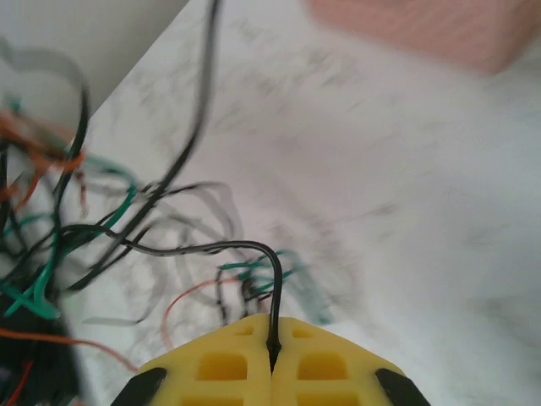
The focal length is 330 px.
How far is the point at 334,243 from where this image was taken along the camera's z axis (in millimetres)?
239

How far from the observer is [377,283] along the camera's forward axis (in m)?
0.214

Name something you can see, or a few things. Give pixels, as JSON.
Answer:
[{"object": "thin black cable", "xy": [210, 248]}]

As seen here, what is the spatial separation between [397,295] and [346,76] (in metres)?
0.195

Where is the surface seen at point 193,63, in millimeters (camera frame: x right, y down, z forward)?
(-101, -186, 434)

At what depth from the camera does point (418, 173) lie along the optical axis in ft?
0.755

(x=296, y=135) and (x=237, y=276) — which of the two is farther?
(x=296, y=135)

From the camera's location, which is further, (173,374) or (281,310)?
(281,310)

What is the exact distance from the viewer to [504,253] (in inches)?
7.38

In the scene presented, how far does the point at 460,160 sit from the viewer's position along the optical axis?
220 mm

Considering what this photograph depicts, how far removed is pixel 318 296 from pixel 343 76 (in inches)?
7.65

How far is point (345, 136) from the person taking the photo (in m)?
0.272

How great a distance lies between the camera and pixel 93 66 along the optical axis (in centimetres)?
53.2

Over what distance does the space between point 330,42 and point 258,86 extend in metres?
0.083

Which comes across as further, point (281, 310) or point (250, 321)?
point (281, 310)

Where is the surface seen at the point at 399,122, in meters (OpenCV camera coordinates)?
(0.098, -0.064, 0.253)

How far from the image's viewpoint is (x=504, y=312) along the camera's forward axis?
17.7 centimetres
